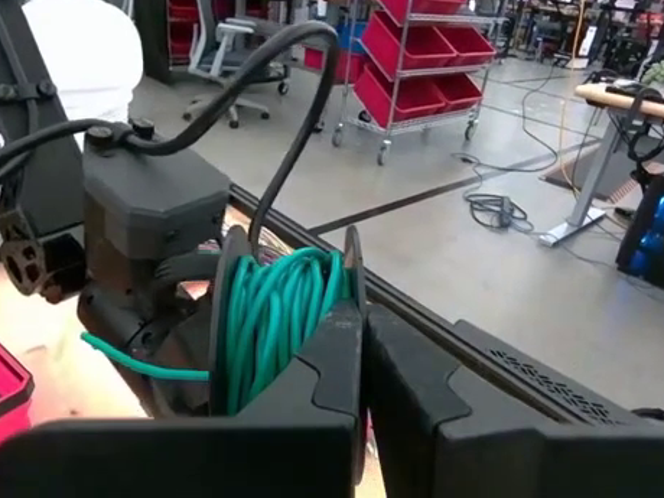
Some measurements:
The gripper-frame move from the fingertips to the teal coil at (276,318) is 0.020 m left, 0.001 m up and 0.002 m back.
